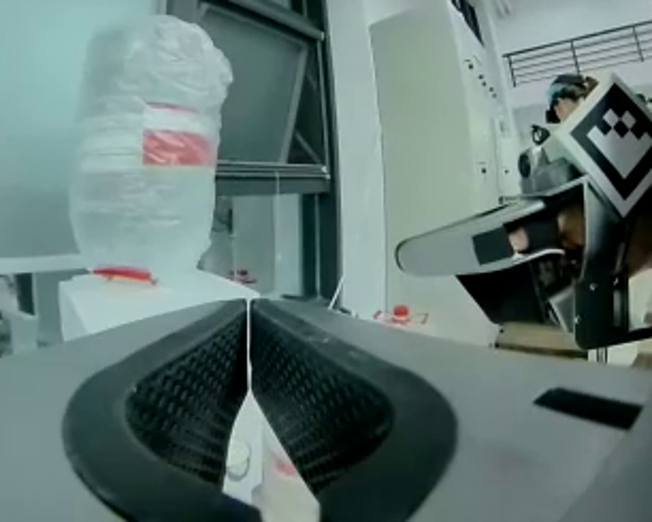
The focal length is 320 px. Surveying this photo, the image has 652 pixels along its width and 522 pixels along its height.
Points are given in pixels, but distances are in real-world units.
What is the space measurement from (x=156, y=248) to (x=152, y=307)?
103mm

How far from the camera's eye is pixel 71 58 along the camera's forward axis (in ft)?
2.311

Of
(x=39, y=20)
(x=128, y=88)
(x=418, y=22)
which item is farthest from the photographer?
(x=418, y=22)

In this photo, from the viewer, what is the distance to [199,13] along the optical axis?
3.284ft

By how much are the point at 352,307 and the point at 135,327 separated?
5.778 ft

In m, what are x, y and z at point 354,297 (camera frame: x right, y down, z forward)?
(0.152, 0.193, 1.809)

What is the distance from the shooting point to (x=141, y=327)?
0.304ft

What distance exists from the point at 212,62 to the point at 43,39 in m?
0.789

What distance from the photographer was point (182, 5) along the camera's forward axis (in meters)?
0.882

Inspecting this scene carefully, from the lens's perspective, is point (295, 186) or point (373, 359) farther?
point (295, 186)

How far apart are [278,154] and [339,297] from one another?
851 mm

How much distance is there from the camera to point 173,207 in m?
0.514

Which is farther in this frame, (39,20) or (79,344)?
(39,20)

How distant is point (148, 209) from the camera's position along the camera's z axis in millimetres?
479

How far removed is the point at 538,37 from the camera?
372.7cm

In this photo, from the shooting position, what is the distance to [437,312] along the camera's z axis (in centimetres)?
157.2

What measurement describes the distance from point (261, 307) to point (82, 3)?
1.316 meters

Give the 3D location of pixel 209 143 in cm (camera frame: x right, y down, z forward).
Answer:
(-21.9, -21.7, 55.4)

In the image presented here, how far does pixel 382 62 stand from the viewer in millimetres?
1450

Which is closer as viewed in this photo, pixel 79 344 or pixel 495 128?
pixel 79 344

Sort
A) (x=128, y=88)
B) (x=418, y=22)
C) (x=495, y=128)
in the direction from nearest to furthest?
(x=128, y=88), (x=418, y=22), (x=495, y=128)

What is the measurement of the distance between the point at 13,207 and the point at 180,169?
29.64 inches

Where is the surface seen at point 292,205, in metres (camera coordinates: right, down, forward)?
(-0.184, -0.312, 1.840)
